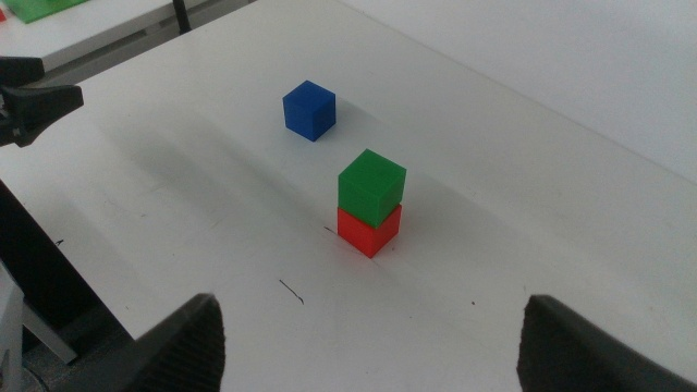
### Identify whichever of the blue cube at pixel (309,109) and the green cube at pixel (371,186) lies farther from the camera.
The blue cube.

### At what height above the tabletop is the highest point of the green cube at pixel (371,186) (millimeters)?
103 mm.

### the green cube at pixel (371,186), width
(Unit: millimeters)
64 mm.

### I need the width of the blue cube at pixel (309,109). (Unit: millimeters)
79 mm.

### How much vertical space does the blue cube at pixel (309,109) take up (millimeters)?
55 mm.

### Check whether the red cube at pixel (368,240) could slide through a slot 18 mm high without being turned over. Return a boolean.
False

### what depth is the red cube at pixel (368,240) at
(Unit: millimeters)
526 mm.

